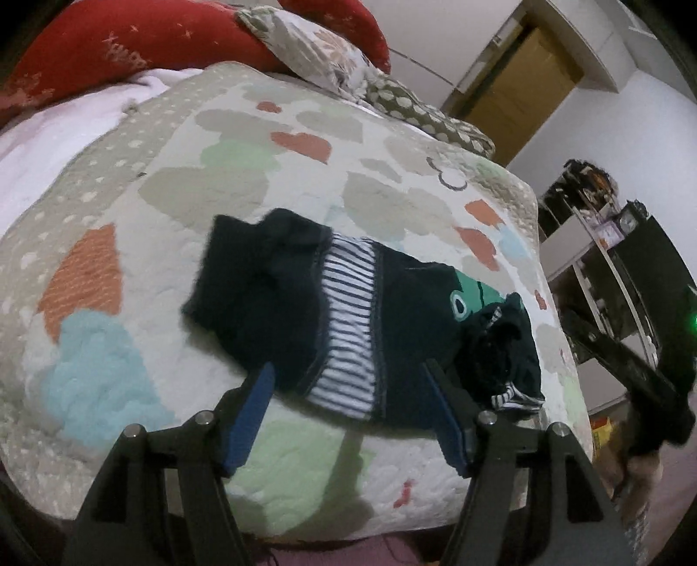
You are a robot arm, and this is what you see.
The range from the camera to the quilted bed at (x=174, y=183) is 0.201 meters.
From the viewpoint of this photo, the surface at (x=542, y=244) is 1.471 meters away.
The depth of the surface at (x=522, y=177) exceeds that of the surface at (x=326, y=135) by 1.939 meters.
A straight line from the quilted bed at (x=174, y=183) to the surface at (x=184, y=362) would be 0.173 meters long.
